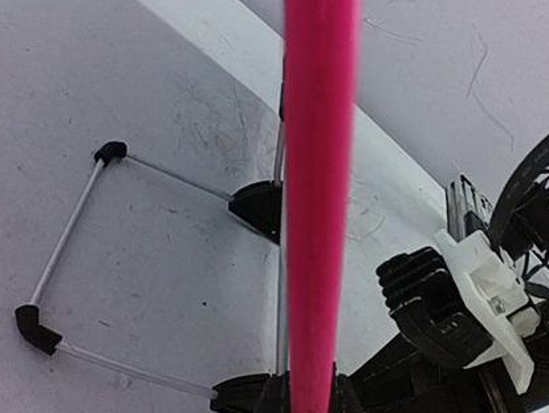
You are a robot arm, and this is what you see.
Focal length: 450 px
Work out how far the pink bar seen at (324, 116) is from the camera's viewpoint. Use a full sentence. Measured from the camera, the pink bar seen at (324, 116) is 4.4 centimeters away.
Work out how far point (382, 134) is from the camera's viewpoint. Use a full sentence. Measured from the camera, point (382, 134) is 70.2 centimeters away.
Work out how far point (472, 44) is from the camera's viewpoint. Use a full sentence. Measured from the camera, point (472, 44) is 64.1 centimeters away.
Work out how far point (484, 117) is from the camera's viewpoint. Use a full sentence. Measured from the camera, point (484, 117) is 68.5 centimeters away.
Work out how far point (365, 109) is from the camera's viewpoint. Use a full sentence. Measured from the camera, point (365, 109) is 73.2 centimeters away.
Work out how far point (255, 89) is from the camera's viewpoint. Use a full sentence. Measured from the camera, point (255, 89) is 50.8 centimeters away.
